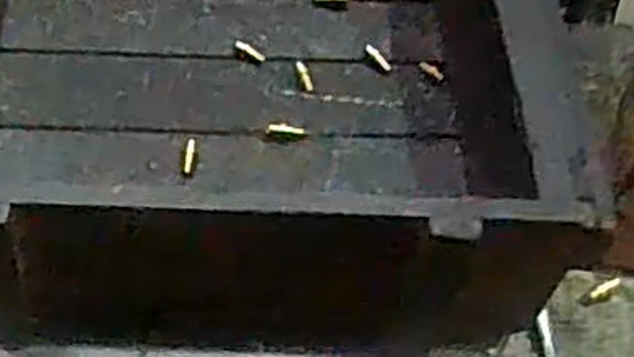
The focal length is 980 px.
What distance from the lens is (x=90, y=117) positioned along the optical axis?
686mm

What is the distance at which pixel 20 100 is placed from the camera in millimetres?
681

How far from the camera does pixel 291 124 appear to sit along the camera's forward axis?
695 mm

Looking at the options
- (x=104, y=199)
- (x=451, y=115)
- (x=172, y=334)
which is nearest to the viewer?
(x=104, y=199)

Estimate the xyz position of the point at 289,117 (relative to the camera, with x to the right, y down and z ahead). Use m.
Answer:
(-0.020, -0.043, 0.698)

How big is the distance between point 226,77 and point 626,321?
12.54 inches

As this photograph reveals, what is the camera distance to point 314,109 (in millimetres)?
704

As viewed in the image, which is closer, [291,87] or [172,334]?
[172,334]

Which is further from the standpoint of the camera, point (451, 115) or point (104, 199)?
point (451, 115)

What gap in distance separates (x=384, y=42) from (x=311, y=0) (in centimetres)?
6.9

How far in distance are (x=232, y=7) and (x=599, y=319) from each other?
0.350 meters

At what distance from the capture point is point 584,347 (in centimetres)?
67.4

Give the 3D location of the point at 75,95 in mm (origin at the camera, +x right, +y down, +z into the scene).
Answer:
(-173, -60, 692)

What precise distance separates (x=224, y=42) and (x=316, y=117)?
0.099 metres

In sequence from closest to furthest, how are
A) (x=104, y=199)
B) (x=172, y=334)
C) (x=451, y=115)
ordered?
(x=104, y=199) → (x=172, y=334) → (x=451, y=115)

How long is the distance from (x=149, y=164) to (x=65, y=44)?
0.126 m

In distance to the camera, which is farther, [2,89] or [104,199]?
[2,89]

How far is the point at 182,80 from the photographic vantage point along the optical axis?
71.1 centimetres

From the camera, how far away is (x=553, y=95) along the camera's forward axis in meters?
0.586

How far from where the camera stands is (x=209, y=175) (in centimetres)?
66.7

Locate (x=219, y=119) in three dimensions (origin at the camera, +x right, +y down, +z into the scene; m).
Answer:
(-0.069, -0.042, 0.695)

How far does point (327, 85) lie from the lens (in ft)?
2.358

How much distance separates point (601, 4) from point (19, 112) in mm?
477
